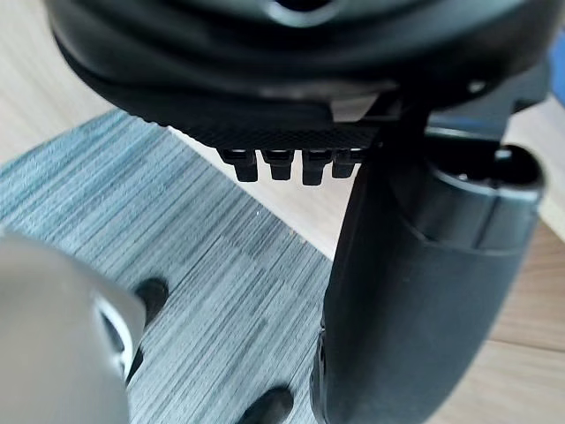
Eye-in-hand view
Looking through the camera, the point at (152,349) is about 52.6 centimetres away.
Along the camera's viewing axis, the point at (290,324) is 62.6 centimetres out.
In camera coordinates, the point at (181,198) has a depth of 60.3 centimetres.
